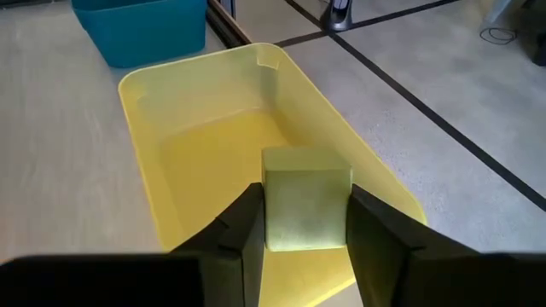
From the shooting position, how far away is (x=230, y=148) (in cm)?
24.1

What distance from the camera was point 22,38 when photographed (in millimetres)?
328

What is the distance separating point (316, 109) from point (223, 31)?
20.4 cm

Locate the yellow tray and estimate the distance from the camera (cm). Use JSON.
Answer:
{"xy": [206, 112], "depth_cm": 24.8}

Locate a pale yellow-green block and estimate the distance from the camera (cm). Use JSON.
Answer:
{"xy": [306, 198], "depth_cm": 9.3}

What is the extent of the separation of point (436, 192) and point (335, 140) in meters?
1.255

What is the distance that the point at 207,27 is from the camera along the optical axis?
36.3 centimetres

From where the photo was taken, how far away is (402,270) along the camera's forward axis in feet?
0.202

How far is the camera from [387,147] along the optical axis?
136.9cm

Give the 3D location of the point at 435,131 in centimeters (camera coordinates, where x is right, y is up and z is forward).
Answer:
(86.0, 12.3, 145.9)

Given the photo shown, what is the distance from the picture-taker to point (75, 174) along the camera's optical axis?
0.220 m

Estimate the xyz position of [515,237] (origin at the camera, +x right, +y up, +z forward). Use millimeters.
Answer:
(977, -333, 1105)

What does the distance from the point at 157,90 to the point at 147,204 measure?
0.284 feet

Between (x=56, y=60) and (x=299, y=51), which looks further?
(x=299, y=51)

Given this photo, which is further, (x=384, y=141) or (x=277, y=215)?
(x=384, y=141)

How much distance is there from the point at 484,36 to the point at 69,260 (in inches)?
114.42

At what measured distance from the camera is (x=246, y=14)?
2095 millimetres

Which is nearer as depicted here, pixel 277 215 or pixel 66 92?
pixel 277 215

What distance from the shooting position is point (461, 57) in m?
1.974
